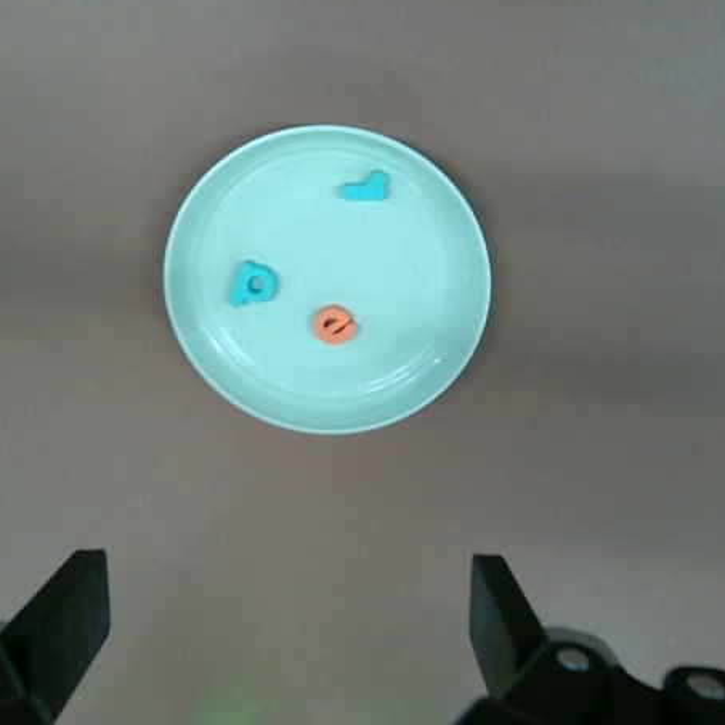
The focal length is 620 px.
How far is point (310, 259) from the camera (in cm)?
39.0
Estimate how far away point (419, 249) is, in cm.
38.3
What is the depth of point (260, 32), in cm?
34.2
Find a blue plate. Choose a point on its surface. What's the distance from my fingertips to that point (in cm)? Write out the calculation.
Where the fingertips would meet: at (295, 568), depth ≈ 16.4 cm
Blue plate: at (316, 218), depth ≈ 37.9 cm
Ahead = object depth - fingertip depth = 37.9 - 16.4 = 21.5 cm
Right of the fingertips ≈ -0.1 cm
Down from the fingertips ≈ -13.5 cm
Distance = √(ahead² + right² + down²) = √(21.5² + (-0.1)² + (-13.5)²) = 25.4 cm
